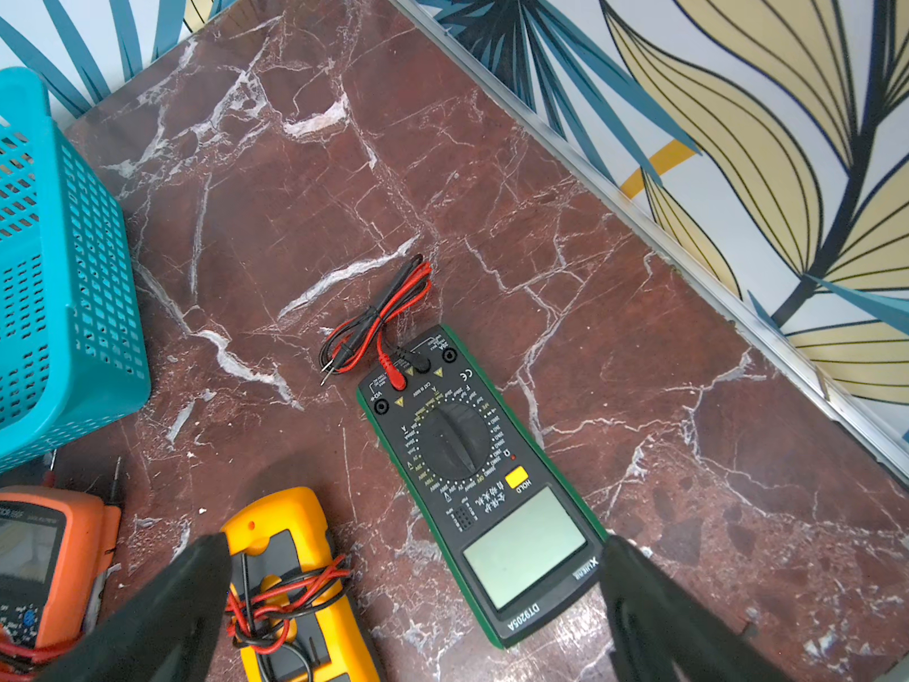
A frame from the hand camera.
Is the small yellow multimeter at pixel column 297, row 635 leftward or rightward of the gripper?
Left.
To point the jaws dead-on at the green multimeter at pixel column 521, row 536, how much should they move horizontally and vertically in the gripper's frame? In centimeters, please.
6.5 centimeters right, 11.0 centimeters down.
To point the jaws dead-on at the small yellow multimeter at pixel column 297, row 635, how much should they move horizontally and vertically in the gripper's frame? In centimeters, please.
6.4 centimeters left, 15.3 centimeters down.
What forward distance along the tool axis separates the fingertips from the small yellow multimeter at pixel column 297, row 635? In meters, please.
~0.062 meters.
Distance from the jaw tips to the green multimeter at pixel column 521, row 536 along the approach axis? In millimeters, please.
~90 millimeters.
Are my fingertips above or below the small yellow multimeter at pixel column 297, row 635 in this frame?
Above.
